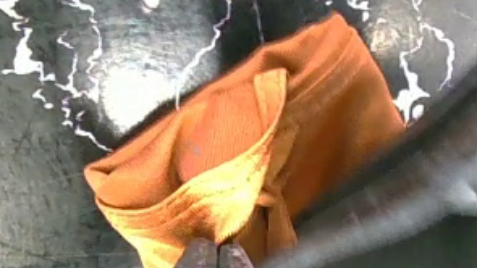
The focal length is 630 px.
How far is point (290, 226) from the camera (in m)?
0.158
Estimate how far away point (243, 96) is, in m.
0.159
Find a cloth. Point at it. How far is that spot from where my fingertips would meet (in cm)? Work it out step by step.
Where the fingertips would meet: at (222, 259), depth ≈ 14.9 cm
Cloth: at (280, 129), depth ≈ 15.9 cm
Forward = object depth - fingertip depth = 15.9 - 14.9 = 1.0 cm
Right of the fingertips ≈ 1.4 cm
Down from the fingertips ≈ -3.1 cm
Total distance = sqrt(forward^2 + right^2 + down^2) = sqrt(1.0^2 + 1.4^2 + (-3.1)^2) = 3.5 cm
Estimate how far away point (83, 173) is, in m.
0.171
